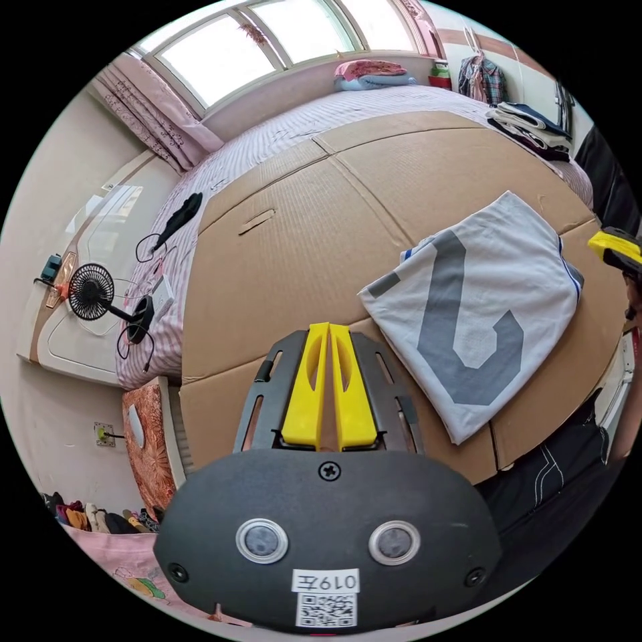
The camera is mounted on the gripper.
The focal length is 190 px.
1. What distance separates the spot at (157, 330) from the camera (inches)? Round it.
That's 17 inches.
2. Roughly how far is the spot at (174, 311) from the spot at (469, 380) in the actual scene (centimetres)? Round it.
65 centimetres or so.
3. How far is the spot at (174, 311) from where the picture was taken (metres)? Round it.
I'd estimate 0.43 metres.
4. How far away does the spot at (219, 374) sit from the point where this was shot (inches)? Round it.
About 12 inches.
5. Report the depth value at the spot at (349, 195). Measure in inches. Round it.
13 inches from the camera.
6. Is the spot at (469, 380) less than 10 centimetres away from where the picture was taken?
No
